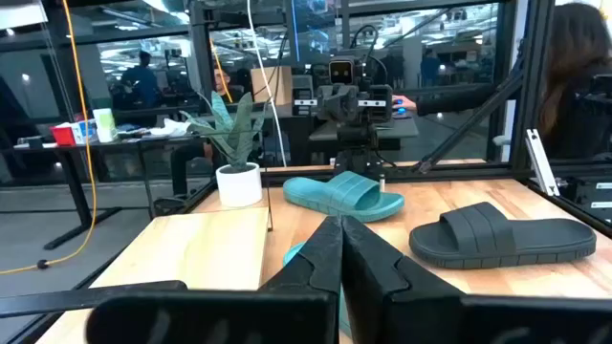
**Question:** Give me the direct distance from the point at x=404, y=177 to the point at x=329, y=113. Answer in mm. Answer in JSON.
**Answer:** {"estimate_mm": 311}

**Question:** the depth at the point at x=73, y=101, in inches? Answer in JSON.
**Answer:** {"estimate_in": 134.4}

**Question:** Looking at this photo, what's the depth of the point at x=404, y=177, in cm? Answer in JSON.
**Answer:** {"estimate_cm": 74.5}

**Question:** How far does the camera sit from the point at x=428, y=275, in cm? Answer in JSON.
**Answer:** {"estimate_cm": 6.2}

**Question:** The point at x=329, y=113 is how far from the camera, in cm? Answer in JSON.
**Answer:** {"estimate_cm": 52.9}

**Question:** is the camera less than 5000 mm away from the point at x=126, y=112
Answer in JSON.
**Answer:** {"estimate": true}

